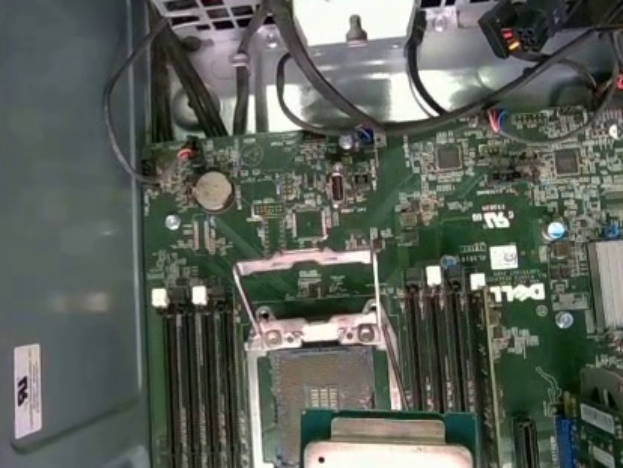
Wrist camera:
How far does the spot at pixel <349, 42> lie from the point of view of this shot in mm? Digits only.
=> 235
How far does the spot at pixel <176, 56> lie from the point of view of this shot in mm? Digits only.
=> 328
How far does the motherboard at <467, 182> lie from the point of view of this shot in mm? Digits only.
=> 305
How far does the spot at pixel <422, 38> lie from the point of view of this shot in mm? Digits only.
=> 319
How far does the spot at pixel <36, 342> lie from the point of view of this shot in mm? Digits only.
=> 207
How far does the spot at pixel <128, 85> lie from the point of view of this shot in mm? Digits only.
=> 311
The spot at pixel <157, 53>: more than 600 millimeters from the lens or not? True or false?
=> False.
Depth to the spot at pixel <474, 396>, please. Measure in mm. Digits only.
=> 288
